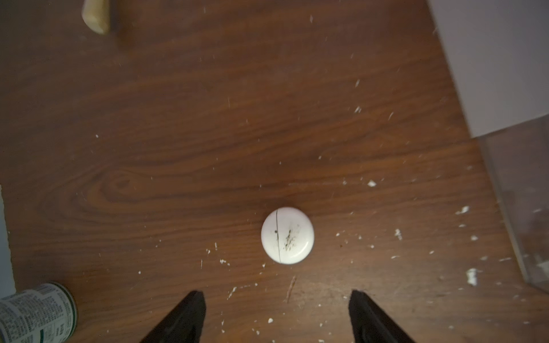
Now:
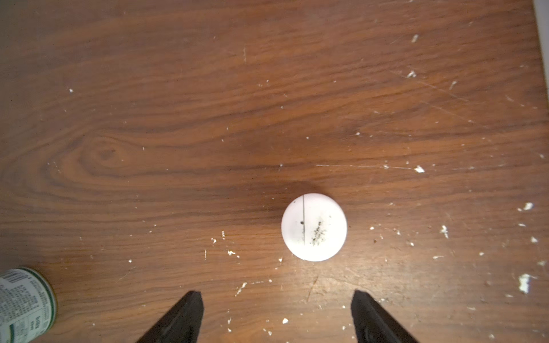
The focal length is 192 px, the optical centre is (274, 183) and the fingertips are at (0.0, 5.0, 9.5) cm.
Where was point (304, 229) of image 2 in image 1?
[277, 237]
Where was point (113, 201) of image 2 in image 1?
[127, 221]
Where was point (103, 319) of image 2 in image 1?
[115, 326]
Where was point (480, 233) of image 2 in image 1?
[428, 234]
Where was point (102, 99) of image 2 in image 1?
[120, 141]
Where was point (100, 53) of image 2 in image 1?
[120, 107]
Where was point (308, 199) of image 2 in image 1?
[280, 212]
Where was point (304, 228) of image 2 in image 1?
[277, 236]
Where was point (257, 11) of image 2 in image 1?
[237, 70]
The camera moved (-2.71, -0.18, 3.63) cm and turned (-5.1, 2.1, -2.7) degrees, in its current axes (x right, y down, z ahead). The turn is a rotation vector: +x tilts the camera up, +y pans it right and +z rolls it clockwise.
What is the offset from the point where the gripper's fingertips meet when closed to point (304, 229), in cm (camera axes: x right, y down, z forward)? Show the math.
Match in image 1: (277, 237)
Lens distortion: small
With the camera's turn undone = (277, 237) rotated by (5.1, -2.1, 2.7) degrees = (268, 219)
Shift in x = 268 - 304 = -36 px
Pixels from centre = 268 - 274 = -6 px
Depth = (focal length * move right - pixels from centre * move ahead) / shift = (192 * (-2.71) - (-6) * 3.63) / (-36) = (-520.32 - (-21.78)) / (-36) = -498.54 / (-36) = 13.8 cm
Right of the camera ≈ 2.1 cm
Down from the camera ≈ 3.1 cm
From the fingertips = (right, down, depth) - fingertips = (2.1, 3.1, 13.8) - (0.0, 5.0, 9.5) = (2.1, -1.9, 4.3) cm
Between the fingers? no
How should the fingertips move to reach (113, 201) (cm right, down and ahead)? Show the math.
Match in image 1: (127, 221)
Lens distortion: small
With the camera's turn undone = (127, 221) rotated by (5.1, -2.1, 2.7) degrees = (116, 197)
Shift in y = 197 - 201 = -4 px, too small to triangulate
Estimated depth ≈ 18.4 cm
Right of the camera ≈ -15.5 cm
Down from the camera ≈ 1.5 cm
From the fingertips = (right, down, depth) - fingertips = (-15.5, 1.5, 18.4) - (0.0, 5.0, 9.5) = (-15.5, -3.5, 8.9) cm
Between the fingers? no
